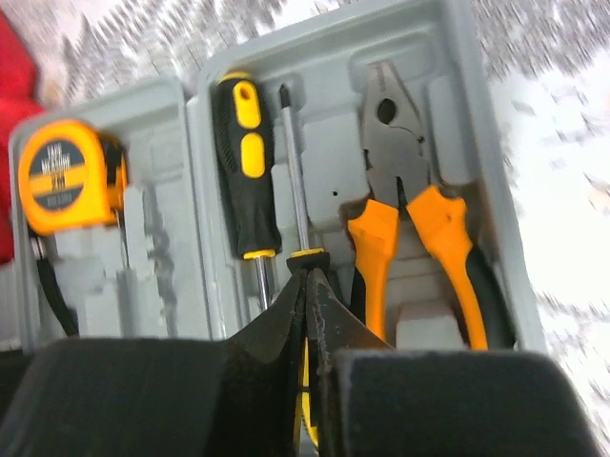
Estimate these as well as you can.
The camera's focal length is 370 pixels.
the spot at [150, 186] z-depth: 17 cm.
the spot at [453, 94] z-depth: 13 cm.
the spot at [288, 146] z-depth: 15 cm.
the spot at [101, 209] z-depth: 16 cm.
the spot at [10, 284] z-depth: 20 cm.
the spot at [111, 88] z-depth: 18 cm.
